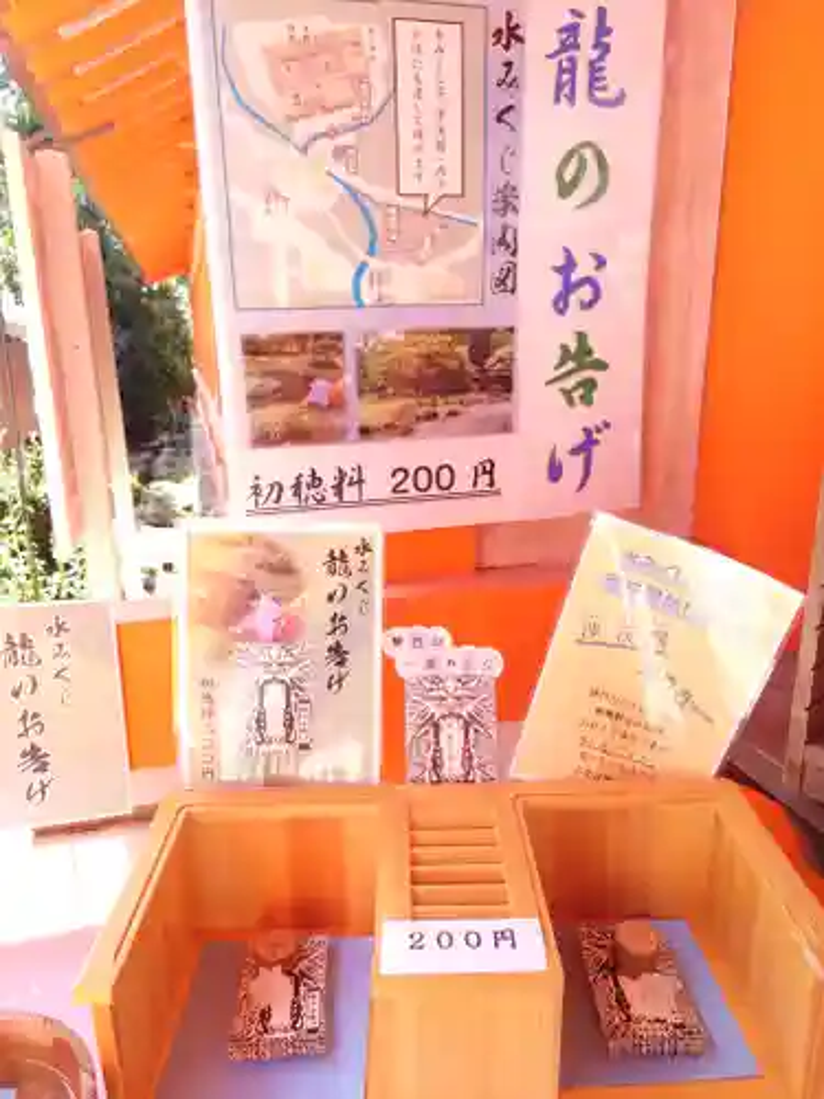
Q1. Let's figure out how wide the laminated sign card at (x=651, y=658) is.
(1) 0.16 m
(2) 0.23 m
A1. 2

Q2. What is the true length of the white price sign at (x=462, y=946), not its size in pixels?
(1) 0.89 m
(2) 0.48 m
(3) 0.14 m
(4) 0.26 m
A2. 3

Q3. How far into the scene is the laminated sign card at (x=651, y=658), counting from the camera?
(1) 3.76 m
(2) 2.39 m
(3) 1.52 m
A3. 3

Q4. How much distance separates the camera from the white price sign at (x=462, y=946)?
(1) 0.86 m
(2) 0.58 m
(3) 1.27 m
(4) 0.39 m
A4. 3

